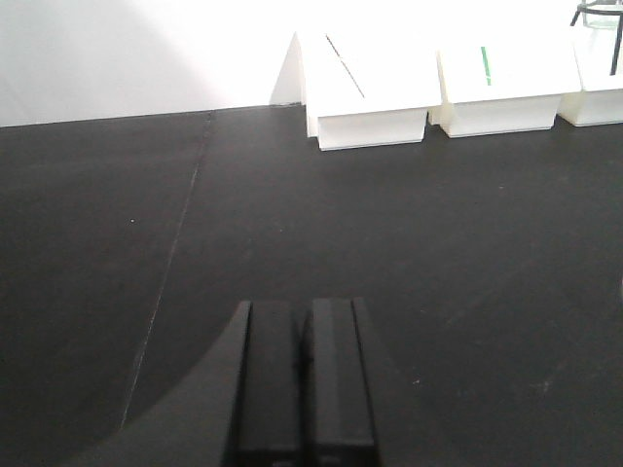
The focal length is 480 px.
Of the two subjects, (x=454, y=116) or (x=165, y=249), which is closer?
(x=165, y=249)

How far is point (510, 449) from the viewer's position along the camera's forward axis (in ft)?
0.842

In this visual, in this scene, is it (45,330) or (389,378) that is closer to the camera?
(389,378)

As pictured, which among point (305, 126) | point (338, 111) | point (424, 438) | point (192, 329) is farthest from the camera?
point (305, 126)

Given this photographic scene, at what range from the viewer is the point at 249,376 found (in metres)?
0.089

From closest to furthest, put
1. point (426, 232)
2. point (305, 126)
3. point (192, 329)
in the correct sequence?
point (192, 329) < point (426, 232) < point (305, 126)

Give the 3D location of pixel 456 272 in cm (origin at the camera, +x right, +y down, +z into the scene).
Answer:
(12.3, 4.8, 38.0)

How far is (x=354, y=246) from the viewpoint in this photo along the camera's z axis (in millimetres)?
420

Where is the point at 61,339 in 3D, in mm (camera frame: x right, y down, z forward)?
(-172, 92, 349)

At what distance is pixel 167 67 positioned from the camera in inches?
29.12

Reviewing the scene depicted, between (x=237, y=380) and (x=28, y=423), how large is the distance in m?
0.276

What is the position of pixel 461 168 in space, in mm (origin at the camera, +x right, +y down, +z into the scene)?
(178, -47, 529)

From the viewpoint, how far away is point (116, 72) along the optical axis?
73.7 cm

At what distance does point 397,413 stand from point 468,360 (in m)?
0.257

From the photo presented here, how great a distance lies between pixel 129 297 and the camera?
0.384m

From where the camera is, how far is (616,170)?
1.643ft

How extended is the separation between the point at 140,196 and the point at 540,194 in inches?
16.28

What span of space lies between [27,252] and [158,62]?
0.392 m

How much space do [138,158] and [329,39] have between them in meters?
0.283

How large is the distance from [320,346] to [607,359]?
28.6 cm

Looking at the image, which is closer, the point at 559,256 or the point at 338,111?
the point at 559,256

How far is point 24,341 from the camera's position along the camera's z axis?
13.77 inches

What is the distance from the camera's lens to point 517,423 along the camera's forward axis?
269mm
